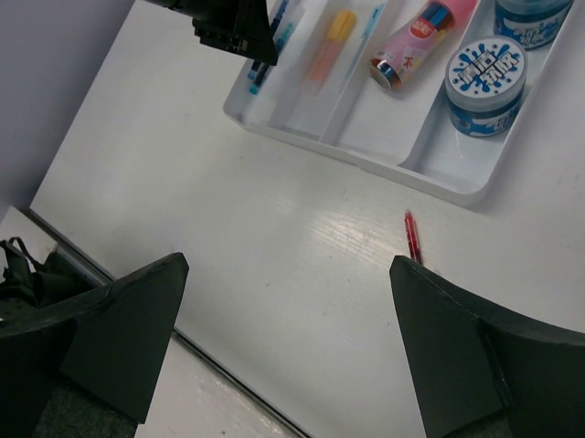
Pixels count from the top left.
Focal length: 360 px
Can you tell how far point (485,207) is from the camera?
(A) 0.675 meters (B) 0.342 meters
B
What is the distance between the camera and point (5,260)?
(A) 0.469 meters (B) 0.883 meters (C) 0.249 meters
A
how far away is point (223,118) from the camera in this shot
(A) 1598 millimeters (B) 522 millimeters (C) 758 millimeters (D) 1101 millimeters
B
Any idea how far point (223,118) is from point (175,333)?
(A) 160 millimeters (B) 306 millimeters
B
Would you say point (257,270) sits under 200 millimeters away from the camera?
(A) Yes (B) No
B
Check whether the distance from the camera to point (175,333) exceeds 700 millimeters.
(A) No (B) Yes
A
